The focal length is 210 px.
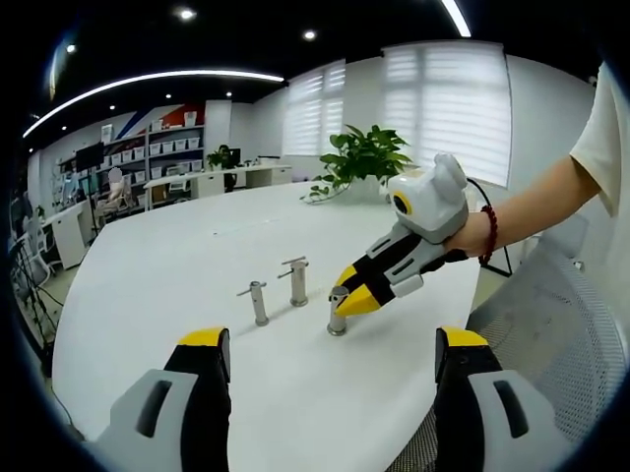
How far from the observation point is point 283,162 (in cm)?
413.2

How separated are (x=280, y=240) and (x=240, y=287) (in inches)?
7.86

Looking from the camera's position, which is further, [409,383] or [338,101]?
[338,101]

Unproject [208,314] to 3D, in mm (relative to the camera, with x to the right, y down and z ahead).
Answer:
(-173, 107, 249)

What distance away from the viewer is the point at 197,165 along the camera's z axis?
13.296 ft

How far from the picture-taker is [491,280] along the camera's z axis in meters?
1.65

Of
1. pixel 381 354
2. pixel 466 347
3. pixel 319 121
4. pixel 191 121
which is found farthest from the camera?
pixel 191 121

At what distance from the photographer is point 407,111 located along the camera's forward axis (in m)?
2.12

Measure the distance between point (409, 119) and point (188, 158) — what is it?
15.250 feet

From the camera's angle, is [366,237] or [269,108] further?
[269,108]

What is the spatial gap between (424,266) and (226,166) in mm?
3568

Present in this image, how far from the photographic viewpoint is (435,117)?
1.90 metres

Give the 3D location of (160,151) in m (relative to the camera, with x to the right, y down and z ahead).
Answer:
(-3.799, -1.987, 3.243)

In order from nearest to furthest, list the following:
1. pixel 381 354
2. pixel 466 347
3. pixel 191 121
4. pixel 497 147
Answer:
pixel 466 347 → pixel 381 354 → pixel 497 147 → pixel 191 121

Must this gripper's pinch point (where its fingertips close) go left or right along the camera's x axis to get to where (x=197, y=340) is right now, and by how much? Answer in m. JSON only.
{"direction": "left", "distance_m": 0.068}

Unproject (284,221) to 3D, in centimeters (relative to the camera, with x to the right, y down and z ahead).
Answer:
(-13.4, -5.5, 62.5)

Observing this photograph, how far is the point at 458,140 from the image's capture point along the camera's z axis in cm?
179.8

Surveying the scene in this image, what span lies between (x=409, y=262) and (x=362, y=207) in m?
0.65

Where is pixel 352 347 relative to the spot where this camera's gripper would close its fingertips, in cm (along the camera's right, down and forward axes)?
(2.5, 6.9, 10.8)

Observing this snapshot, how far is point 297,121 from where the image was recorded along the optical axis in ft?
11.77

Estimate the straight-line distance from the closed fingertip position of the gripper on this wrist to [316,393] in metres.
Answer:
0.11

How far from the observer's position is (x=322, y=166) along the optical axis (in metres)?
3.36

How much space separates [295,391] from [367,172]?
2.708 feet

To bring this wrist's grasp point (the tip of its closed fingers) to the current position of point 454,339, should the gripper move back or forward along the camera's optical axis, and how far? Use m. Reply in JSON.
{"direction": "back", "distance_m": 0.033}

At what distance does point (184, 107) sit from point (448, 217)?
579.2cm

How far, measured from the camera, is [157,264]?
345 mm
